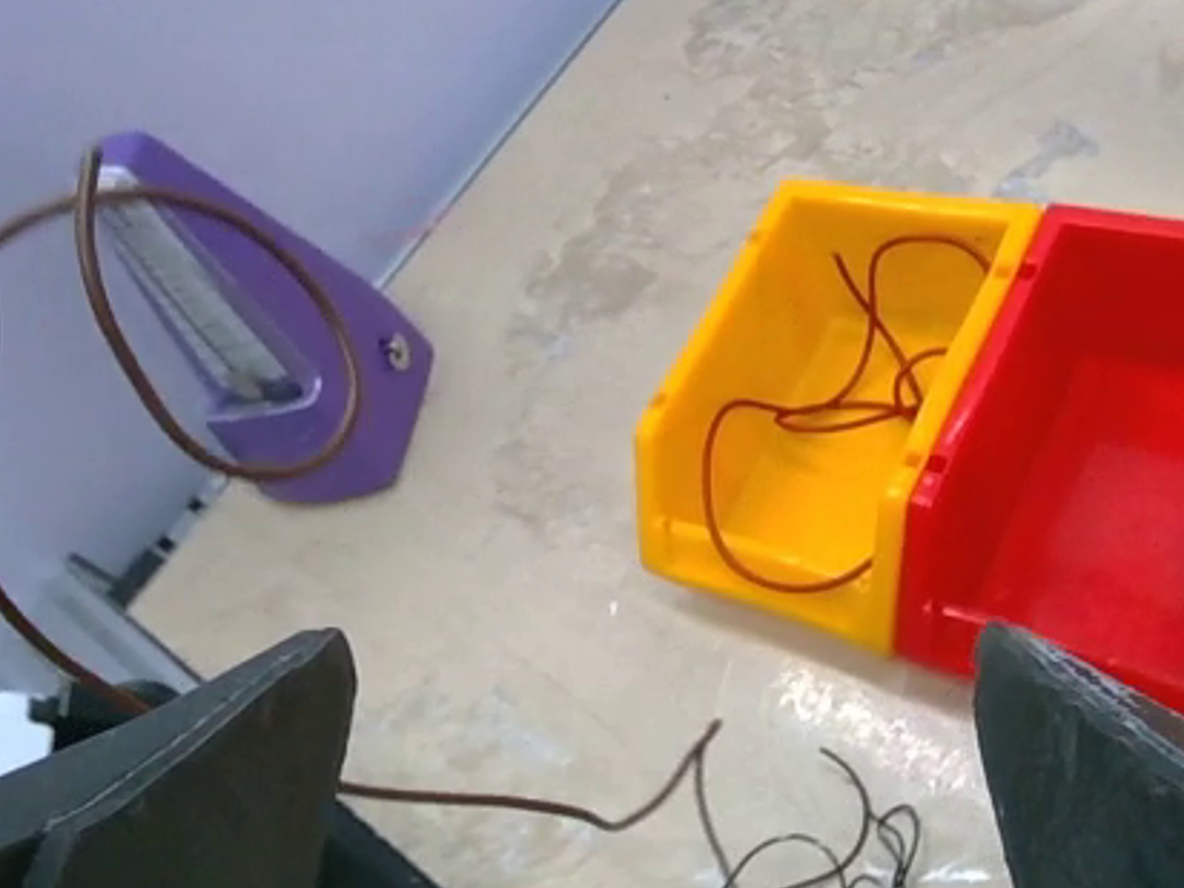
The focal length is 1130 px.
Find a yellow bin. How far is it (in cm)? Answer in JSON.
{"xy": [809, 499], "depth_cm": 50.3}
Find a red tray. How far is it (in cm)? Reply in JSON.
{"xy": [1116, 485], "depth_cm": 45.1}
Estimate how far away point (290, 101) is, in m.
0.69
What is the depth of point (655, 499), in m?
0.47
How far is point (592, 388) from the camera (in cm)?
59.7
